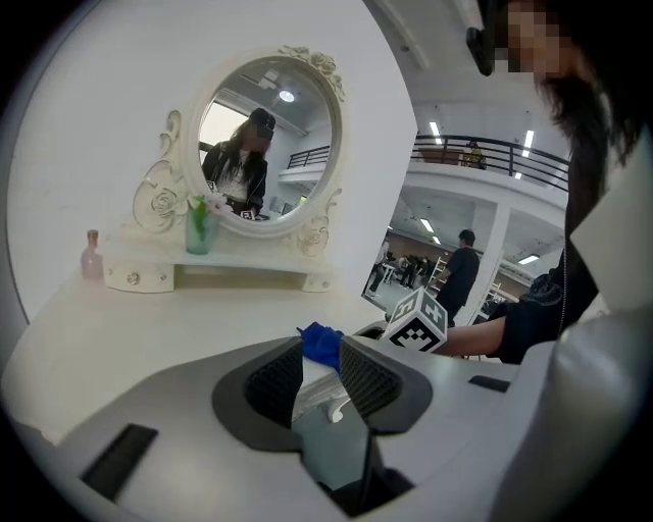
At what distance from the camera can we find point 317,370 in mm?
242

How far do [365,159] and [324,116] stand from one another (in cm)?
26.5

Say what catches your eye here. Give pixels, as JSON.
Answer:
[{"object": "little pink bottle", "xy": [92, 254]}]

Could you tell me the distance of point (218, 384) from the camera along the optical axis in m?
0.045

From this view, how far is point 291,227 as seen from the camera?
20.85 inches

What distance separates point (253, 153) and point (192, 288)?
42.6 centimetres

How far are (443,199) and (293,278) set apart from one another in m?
3.681

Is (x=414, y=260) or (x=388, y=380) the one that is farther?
(x=414, y=260)

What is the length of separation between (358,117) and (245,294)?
79.6 centimetres

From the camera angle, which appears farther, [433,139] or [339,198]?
[433,139]

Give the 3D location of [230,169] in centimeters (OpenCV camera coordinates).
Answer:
(-27.2, -26.0, 36.8)

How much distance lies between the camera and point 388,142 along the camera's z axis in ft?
2.288

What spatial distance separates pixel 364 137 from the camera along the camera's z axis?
22.61 inches

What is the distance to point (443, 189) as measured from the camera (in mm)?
2107

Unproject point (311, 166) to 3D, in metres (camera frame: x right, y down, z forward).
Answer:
(-0.049, -0.362, 0.545)

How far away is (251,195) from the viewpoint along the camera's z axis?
1.450 feet

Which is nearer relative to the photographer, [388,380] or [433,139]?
[388,380]

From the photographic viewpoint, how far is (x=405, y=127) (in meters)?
0.762
